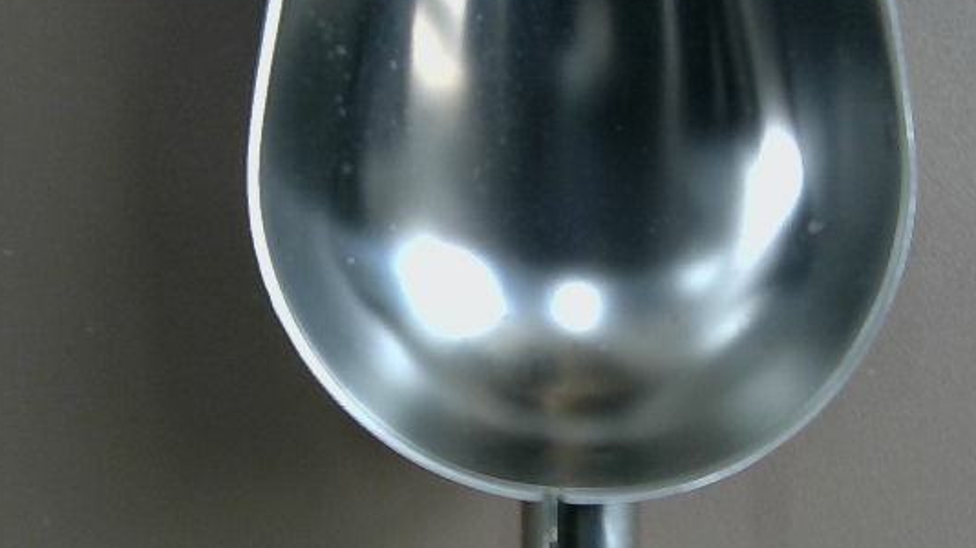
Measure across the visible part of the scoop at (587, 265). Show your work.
True size ~ 9.5 cm
Endpoints: (260, 265), (901, 265)
Size in pixels = 901 - 260 = 641 px
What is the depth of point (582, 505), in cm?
12.4
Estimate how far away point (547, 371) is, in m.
0.140
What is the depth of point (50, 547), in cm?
17.4
